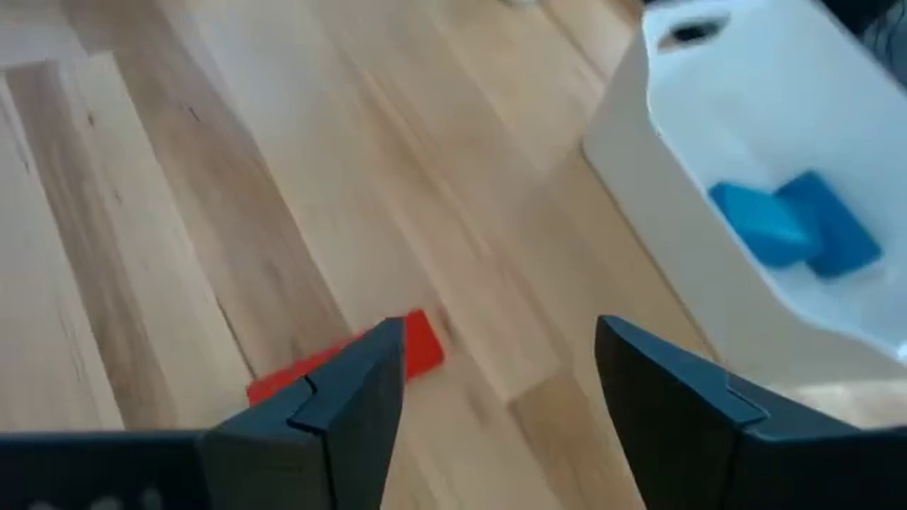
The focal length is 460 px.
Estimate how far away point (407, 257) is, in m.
0.228
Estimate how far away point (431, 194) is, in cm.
24.7
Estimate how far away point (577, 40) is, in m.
0.333
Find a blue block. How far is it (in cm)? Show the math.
Location: (852, 250)
Opposite edges: (788, 183), (855, 270)
Size in pixels = sqrt((855 - 788)**2 + (270 - 183)**2) = 110 px
True size ~ 6.5 cm
Depth = focal length * true size / size in pixels = 460 * 6.5 / 110 = 27.2 cm
